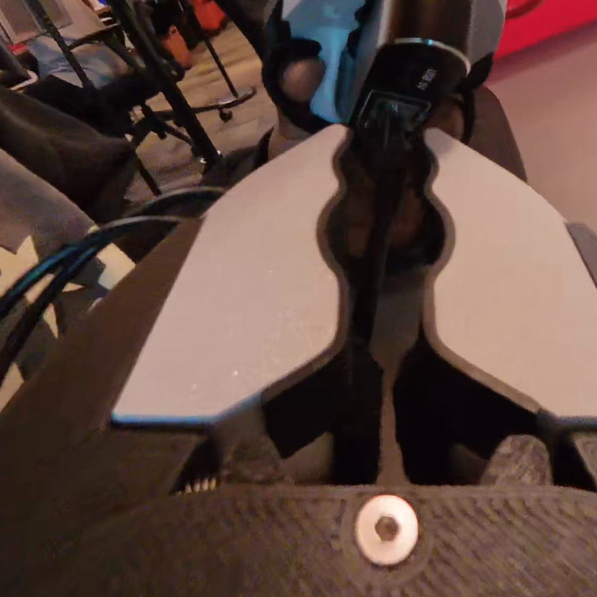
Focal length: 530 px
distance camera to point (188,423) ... 0.072 m
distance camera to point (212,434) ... 0.071 m
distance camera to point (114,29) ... 2.282 m
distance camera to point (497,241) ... 0.086 m
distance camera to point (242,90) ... 3.191 m
